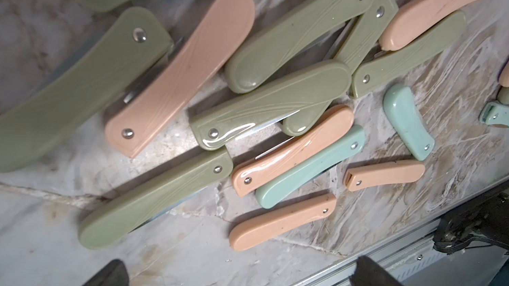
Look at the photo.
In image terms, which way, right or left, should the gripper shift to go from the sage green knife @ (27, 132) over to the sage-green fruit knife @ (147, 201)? Right.
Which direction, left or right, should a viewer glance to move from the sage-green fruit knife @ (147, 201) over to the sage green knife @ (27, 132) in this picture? Left.
